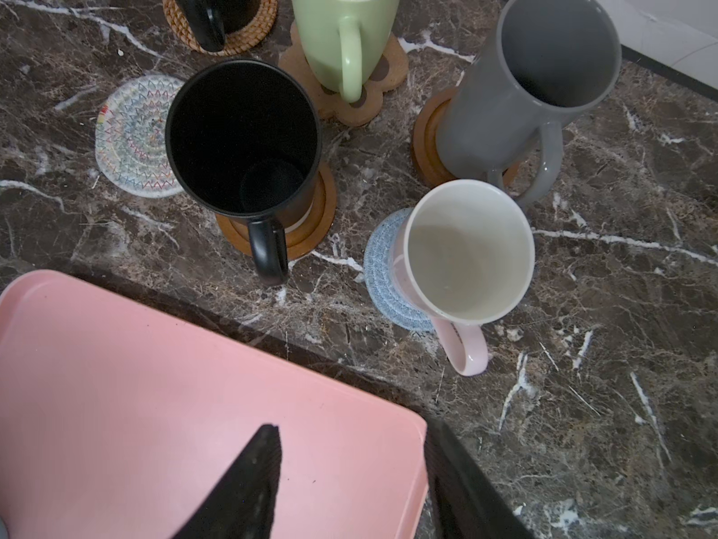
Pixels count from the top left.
| TCP aim correction toward the rattan coaster @ <241, 40> | Left by 104mm, then up by 140mm. |
| closer_to_gripper the wooden disc @ <304, 238> vs the grey cup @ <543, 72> | The wooden disc. |
| fingers to the grey-blue coaster @ <391, 304> forward along the tool axis | 170mm. |
